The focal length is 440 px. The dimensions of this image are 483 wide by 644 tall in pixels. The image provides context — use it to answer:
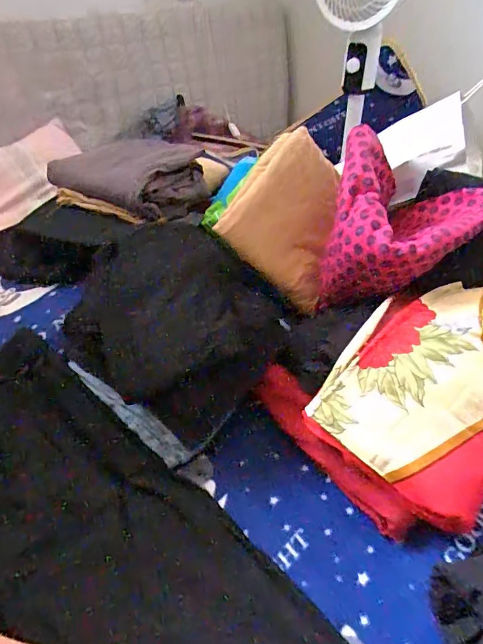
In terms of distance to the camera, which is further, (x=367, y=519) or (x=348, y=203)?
(x=348, y=203)

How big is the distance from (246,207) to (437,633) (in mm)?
644

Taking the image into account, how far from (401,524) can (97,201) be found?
72.2 cm

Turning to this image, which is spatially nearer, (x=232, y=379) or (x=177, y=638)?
(x=177, y=638)

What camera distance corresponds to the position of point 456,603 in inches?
18.20

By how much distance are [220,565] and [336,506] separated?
6.52 inches

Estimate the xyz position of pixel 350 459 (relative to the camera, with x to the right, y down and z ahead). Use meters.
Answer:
(0.135, 0.170, 0.540)

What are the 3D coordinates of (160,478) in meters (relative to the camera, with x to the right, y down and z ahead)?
(-0.110, 0.212, 0.590)

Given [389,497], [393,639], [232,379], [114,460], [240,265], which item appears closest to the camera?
[393,639]

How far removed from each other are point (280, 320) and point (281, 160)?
299 millimetres

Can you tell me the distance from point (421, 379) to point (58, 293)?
2.057ft

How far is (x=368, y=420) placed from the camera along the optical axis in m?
0.546

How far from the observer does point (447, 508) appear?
0.511 meters

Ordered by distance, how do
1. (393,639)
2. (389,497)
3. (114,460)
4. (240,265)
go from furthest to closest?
(240,265)
(114,460)
(389,497)
(393,639)

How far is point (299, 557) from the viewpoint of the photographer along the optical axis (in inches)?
20.64

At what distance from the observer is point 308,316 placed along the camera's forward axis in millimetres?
736

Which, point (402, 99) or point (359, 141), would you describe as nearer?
point (359, 141)

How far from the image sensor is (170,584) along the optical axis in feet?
1.707

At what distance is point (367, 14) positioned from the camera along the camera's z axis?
3.274ft

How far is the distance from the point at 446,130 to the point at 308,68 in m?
0.742

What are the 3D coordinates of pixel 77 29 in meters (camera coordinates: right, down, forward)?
(-0.478, -0.851, 1.270)

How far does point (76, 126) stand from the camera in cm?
140.8

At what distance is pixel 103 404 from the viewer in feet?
2.079
